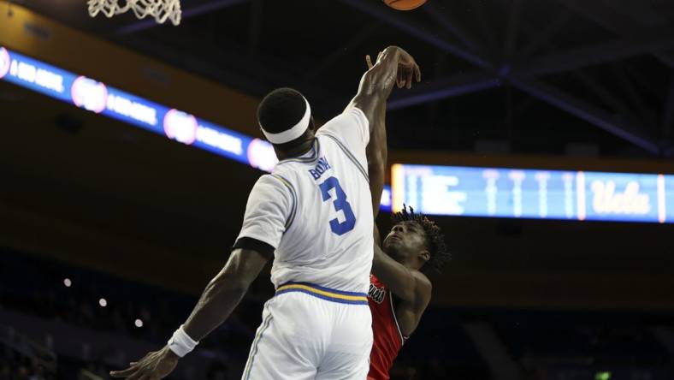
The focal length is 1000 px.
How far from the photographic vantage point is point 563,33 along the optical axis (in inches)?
707

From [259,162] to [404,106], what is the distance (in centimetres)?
501

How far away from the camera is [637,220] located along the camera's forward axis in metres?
16.3

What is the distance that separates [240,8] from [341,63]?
2816mm

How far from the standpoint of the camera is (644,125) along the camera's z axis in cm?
1939

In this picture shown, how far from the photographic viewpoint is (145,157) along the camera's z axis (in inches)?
586

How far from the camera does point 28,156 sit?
15.2 metres

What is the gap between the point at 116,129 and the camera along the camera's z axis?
45.2ft

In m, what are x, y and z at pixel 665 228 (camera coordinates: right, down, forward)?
(5.53, 0.65, 16.75)

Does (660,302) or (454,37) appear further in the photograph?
(660,302)

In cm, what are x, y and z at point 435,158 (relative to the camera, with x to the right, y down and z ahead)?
(165, -52, 1659)

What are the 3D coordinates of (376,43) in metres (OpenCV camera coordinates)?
(0.76, -2.79, 18.94)

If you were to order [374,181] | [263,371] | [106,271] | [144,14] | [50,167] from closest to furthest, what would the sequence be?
1. [263,371]
2. [374,181]
3. [144,14]
4. [50,167]
5. [106,271]

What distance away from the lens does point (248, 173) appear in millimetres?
15227

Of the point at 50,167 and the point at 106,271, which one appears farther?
the point at 106,271

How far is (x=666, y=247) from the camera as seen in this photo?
18.0 m

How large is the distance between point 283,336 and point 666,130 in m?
16.4

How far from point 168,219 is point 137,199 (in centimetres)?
114

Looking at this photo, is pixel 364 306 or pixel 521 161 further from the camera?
pixel 521 161

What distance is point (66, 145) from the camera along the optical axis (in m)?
14.5

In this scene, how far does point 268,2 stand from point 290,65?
241 cm

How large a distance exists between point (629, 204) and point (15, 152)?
9836 millimetres

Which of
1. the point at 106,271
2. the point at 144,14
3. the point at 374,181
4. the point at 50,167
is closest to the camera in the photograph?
the point at 374,181
